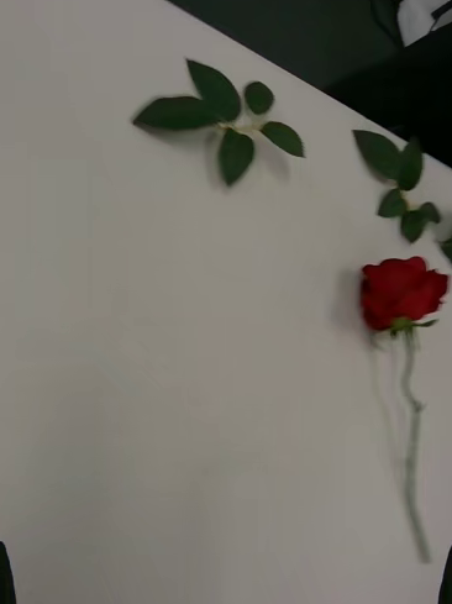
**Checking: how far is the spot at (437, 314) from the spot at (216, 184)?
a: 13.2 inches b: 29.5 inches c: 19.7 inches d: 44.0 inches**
a

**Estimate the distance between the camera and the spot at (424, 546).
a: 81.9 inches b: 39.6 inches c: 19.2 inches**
c

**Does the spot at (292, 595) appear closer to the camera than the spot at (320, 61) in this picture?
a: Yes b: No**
a

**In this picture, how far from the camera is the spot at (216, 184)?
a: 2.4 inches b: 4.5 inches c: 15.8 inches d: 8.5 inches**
c

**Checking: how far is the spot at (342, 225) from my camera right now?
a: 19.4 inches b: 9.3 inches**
a

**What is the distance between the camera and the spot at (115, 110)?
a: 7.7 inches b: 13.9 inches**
b

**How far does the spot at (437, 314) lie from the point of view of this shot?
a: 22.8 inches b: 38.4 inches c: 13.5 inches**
a

